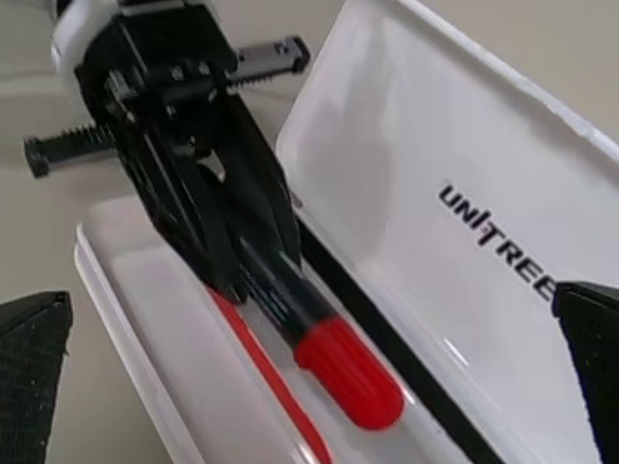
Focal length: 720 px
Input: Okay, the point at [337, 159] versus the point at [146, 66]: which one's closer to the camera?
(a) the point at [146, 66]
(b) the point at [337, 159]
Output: a
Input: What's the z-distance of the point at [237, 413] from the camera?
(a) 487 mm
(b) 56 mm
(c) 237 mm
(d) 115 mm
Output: c
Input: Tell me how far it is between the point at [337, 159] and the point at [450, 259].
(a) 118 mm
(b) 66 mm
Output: b
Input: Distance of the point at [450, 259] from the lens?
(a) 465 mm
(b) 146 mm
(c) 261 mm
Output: c
